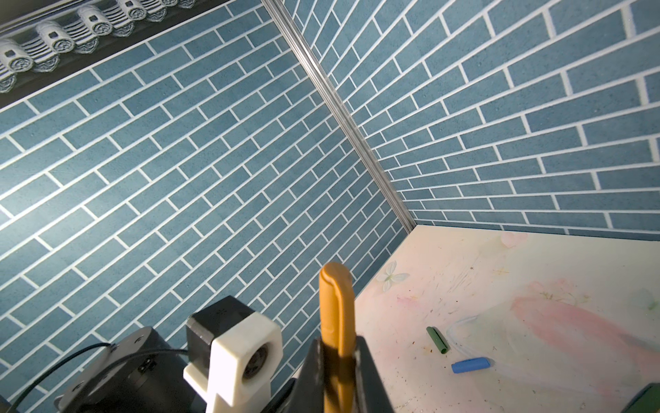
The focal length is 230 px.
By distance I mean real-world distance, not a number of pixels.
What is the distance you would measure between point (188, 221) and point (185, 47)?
40.2 cm

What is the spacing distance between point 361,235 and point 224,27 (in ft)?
2.22

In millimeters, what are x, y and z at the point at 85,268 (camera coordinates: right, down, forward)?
(-542, 104, 500)

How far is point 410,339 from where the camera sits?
503mm

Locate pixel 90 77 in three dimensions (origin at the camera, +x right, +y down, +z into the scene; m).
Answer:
(-0.527, -0.279, 0.500)

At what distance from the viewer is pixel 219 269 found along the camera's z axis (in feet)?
2.01

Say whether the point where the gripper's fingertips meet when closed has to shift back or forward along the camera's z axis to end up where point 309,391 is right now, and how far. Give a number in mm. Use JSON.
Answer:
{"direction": "back", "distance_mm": 28}

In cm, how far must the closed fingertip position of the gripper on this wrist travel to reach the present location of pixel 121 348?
17.7

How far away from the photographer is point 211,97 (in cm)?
59.7

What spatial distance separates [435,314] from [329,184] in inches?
17.50

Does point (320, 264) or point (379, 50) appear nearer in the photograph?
point (379, 50)

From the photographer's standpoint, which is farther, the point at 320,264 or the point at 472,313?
the point at 320,264

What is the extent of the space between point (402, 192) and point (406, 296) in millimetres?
334

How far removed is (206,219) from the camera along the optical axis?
0.60 metres

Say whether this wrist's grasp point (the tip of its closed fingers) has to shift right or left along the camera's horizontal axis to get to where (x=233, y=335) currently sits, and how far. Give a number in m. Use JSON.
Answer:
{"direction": "left", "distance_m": 0.050}

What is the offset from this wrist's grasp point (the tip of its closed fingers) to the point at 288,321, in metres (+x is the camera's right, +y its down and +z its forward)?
(-0.139, 0.243, 0.600)

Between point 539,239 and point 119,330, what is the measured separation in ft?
3.10

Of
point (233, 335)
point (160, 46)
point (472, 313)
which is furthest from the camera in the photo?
point (160, 46)

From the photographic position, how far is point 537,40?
0.33 metres

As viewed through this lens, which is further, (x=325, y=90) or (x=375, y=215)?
(x=375, y=215)

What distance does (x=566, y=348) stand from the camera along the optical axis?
337mm

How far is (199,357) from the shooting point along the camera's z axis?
0.12 m

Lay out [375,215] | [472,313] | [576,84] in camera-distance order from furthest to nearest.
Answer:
[375,215] > [472,313] > [576,84]

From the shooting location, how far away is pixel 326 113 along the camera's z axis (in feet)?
2.41

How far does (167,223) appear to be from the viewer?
562mm

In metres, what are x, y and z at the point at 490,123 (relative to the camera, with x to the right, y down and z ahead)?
(0.296, -0.167, 0.445)

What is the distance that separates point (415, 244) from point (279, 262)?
0.43 m
